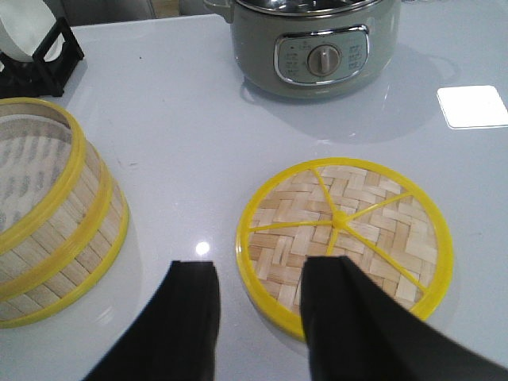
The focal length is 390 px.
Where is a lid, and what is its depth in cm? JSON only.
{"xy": [334, 206], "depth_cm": 40.6}
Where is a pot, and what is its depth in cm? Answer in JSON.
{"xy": [300, 48], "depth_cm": 48.2}
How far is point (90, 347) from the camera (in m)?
0.384
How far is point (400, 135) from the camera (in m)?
0.513
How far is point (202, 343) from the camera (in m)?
0.076
